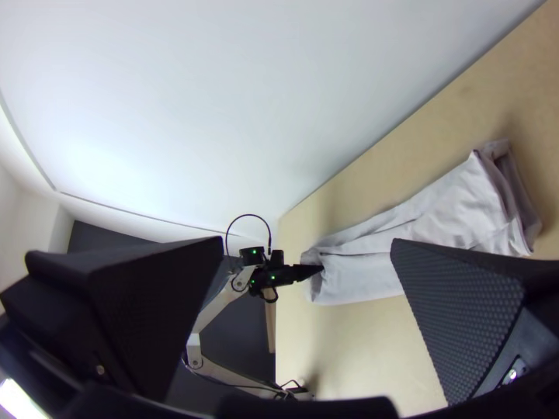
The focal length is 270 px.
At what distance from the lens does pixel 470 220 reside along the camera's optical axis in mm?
316

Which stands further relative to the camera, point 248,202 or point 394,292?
point 248,202

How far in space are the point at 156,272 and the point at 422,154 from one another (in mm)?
512

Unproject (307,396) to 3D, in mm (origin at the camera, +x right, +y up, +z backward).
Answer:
(66, -575, -661)

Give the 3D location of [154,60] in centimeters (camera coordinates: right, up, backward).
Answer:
(-25.8, 28.1, -42.5)

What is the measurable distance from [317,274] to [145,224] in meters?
1.050

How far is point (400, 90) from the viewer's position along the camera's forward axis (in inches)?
18.57

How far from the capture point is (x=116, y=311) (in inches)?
2.06

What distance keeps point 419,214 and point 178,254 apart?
459 mm

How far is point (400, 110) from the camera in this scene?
0.526 metres

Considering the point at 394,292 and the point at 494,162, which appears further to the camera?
the point at 394,292

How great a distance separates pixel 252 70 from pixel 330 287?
560 mm

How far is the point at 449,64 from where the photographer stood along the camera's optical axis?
1.260 feet

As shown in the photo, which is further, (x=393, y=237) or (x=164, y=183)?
(x=164, y=183)

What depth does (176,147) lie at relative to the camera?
2.278 ft

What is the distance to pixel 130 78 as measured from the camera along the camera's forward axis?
0.461 metres

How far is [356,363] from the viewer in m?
0.525

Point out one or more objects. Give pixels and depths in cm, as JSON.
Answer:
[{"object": "t-shirt", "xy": [457, 210], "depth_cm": 34.1}]
